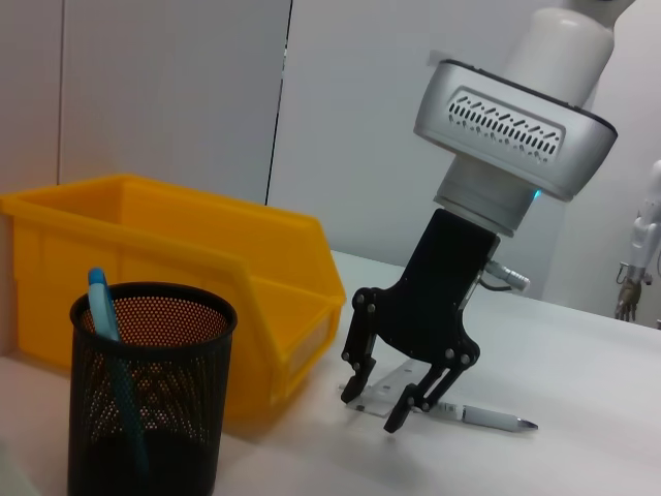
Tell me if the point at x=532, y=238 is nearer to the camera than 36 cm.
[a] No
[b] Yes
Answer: a
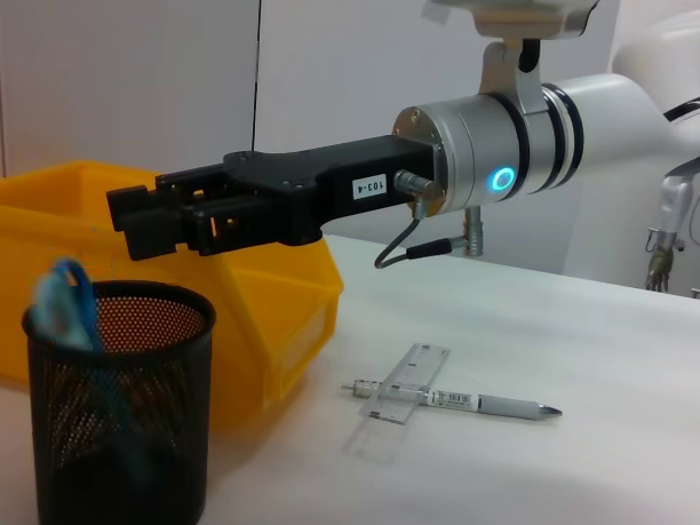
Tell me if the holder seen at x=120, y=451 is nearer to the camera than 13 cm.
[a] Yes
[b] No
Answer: b
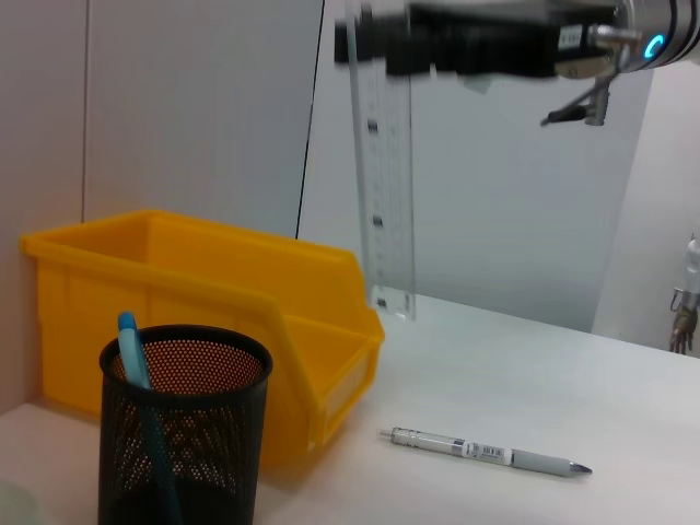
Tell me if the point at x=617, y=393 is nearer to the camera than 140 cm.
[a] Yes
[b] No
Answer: a
